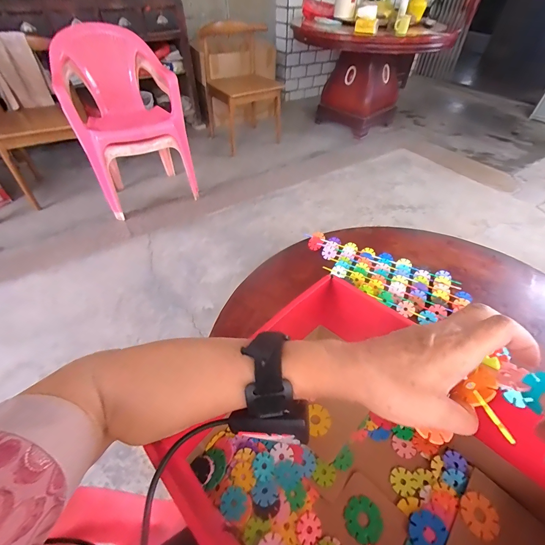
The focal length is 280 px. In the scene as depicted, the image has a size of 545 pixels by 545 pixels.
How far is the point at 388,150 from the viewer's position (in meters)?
2.044

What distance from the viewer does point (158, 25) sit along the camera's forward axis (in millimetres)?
1725

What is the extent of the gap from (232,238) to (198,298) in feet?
1.332

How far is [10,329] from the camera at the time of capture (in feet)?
3.530

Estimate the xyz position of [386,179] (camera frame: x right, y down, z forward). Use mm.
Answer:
(719, -586, 1782)

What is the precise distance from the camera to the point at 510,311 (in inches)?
21.55

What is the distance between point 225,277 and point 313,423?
92.3cm

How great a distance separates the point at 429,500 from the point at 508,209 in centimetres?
180.4

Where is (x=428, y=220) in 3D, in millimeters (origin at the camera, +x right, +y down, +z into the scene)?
(874, -291, 1571)

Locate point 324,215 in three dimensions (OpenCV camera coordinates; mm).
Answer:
(300, -328, 1626)

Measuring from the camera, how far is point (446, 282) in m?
0.581

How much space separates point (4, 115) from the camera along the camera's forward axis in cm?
153.5

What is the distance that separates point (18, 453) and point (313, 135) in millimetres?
2437

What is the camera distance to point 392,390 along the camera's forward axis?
0.191m

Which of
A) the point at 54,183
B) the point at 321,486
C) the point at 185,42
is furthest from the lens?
the point at 185,42

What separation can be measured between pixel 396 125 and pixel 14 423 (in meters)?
2.836

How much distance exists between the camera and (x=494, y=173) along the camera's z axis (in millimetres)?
1835

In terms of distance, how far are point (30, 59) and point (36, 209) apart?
731mm

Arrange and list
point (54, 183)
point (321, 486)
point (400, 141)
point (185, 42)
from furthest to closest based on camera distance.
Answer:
point (400, 141)
point (185, 42)
point (54, 183)
point (321, 486)

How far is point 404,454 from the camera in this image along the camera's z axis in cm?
38.4

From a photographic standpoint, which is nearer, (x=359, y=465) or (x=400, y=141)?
(x=359, y=465)

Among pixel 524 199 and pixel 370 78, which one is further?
pixel 370 78

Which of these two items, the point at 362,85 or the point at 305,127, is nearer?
the point at 362,85
